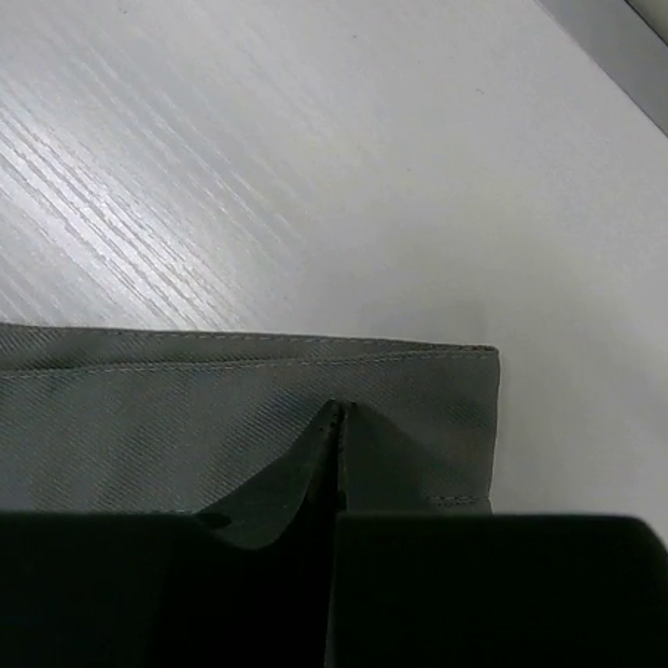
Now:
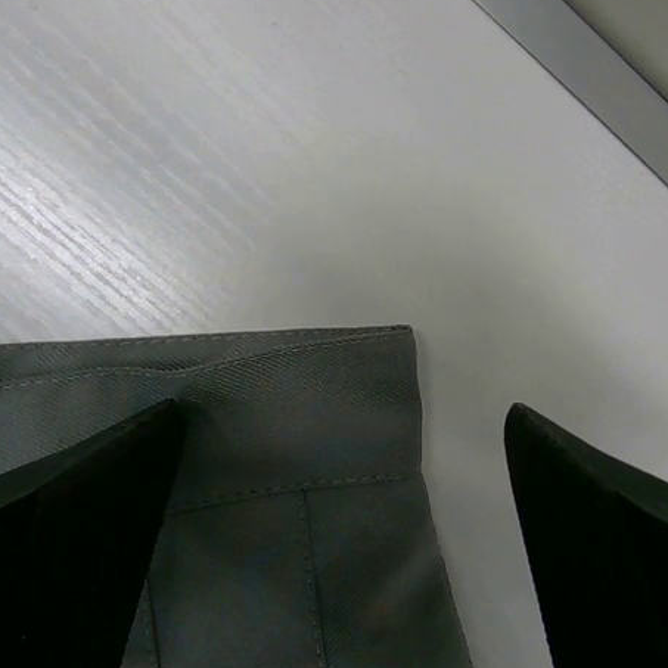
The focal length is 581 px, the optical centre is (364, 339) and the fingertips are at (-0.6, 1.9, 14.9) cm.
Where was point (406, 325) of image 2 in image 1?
[488, 346]
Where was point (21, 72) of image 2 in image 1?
[106, 74]
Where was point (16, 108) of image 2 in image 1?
[99, 107]
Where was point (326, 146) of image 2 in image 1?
[397, 161]
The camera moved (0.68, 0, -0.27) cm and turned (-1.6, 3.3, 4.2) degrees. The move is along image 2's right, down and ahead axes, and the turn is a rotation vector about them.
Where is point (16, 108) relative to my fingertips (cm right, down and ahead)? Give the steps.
Same point in image 1: (99, 107)
Lens distortion: too large to triangulate
Depth ≈ 14.3 cm
Right of the camera ≈ -8.7 cm
Down from the camera ≈ -5.8 cm
From the fingertips = (right, down, depth) - fingertips = (-8.7, -5.8, 14.3) - (-0.6, 1.9, 14.9) = (-8.1, -7.7, -0.6) cm
Between the fingers? no
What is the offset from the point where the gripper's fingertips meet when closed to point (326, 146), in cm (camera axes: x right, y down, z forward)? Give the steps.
Same point in image 1: (397, 161)
Lens distortion: small
Without the rotation = (397, 161) rotated by (1.6, -3.3, -4.2) degrees = (350, 143)
Parallax in x = 350 - 326 = 24 px
Pixels from centre = 350 - 364 = -14 px
Depth = (focal length × move right - pixels from centre × move ahead) / parallax = (581 × 0.68 - (-14) × (-0.27)) / 24 = (395.08 - 3.78) / 24 = 391.3 / 24 = 16.3 cm
Right of the camera = (x - centre x) × depth / focal length = (326 - 364) × 16.3 / 581 = -1.1 cm
Down from the camera = (y - centre y) × depth / focal length = (146 - 339) × 16.3 / 581 = -5.4 cm
From the fingertips = (right, down, depth) - fingertips = (-1.1, -5.4, 16.3) - (-0.6, 1.9, 14.9) = (-0.5, -7.3, 1.4) cm
Between the fingers? no
